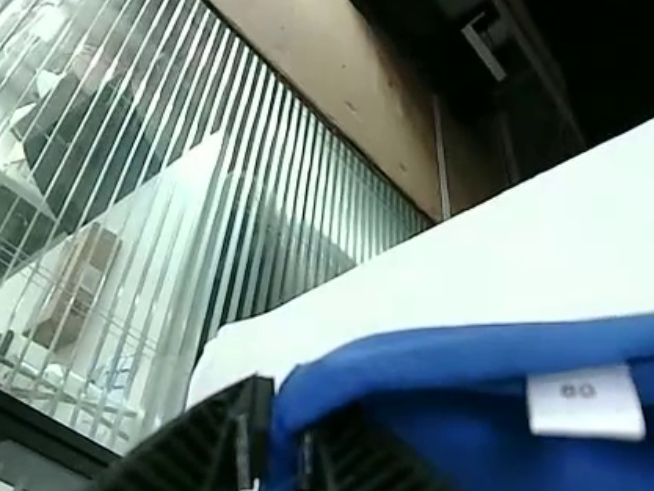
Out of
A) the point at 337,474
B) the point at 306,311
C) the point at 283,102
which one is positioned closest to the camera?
the point at 337,474

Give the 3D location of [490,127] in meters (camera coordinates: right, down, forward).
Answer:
(0.522, -0.375, 2.315)

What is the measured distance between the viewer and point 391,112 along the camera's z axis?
1.782 metres

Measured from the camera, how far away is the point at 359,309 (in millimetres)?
654

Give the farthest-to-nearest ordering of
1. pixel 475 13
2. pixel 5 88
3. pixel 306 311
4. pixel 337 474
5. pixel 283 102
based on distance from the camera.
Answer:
1. pixel 475 13
2. pixel 283 102
3. pixel 5 88
4. pixel 306 311
5. pixel 337 474

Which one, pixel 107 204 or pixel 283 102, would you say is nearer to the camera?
pixel 107 204

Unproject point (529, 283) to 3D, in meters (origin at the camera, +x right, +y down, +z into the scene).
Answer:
(0.154, 0.029, 0.543)

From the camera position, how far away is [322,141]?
144.4 centimetres

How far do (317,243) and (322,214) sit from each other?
3.32 inches

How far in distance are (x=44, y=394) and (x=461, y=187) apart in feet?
4.392

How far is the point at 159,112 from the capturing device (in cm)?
111.3

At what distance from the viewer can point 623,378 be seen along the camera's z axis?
0.378 feet

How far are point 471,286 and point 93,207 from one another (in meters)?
0.532

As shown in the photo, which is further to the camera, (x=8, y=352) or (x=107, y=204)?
(x=107, y=204)

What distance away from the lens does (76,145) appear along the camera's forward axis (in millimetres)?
945

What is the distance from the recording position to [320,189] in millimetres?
1340

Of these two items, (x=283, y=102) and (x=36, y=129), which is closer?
(x=36, y=129)

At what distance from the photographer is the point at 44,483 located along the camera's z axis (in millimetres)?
622

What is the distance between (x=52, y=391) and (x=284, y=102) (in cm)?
85.3

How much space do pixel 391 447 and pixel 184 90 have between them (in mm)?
1149

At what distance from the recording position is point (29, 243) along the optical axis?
0.803m

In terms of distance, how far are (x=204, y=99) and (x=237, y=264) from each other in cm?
34.2

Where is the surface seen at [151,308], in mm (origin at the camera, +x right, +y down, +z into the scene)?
(-219, 78, 874)
